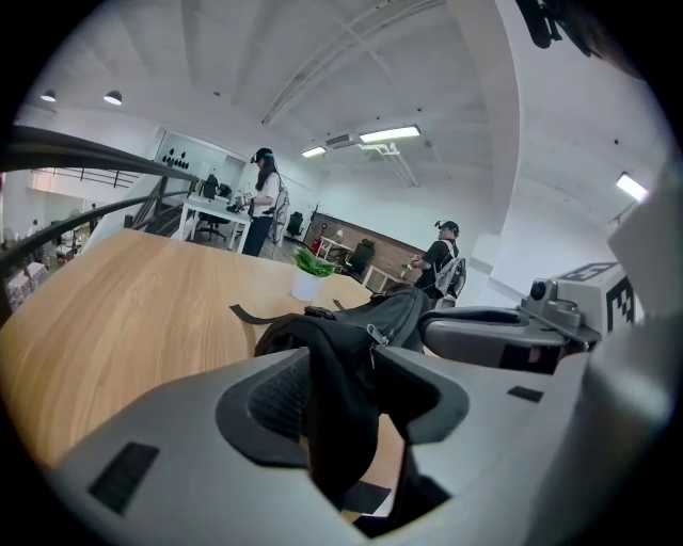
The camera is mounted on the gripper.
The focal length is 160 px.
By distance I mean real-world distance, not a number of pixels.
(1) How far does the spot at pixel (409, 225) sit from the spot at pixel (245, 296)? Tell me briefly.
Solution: Best guess: 11.4 feet.
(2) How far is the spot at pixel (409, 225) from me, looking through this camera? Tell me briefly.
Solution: 10.6 feet or so.
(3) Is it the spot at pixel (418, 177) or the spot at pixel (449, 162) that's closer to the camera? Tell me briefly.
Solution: I'd say the spot at pixel (449, 162).
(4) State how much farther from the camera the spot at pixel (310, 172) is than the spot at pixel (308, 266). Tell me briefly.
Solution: I'd say 15.6 feet.
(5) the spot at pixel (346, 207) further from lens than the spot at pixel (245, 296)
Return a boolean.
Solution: true
